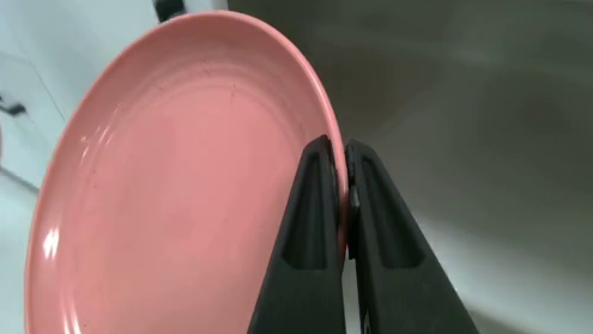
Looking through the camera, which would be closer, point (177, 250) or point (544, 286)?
point (177, 250)

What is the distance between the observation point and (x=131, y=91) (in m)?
0.184

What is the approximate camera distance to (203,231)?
15.9cm

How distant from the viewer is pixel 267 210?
0.145 metres

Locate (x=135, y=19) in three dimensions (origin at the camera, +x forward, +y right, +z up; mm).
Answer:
(417, -170, 156)

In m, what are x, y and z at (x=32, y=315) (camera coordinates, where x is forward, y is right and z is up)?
(0.172, -0.113, -0.064)

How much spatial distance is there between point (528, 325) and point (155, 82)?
35.5 cm

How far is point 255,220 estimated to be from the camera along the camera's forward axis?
0.482 ft

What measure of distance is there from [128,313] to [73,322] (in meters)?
0.027

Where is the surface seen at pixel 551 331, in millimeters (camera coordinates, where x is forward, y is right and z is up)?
(325, 219, -141)

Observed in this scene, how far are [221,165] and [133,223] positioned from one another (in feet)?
0.173

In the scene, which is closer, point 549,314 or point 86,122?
point 86,122

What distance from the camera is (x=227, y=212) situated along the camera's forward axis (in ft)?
0.508

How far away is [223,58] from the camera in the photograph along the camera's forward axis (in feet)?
0.528

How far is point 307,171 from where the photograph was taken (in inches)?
4.10

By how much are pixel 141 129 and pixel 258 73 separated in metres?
0.068

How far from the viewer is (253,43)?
148 mm

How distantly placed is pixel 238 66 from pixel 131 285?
4.10 inches

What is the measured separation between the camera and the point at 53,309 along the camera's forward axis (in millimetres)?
174

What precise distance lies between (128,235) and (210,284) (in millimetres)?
51
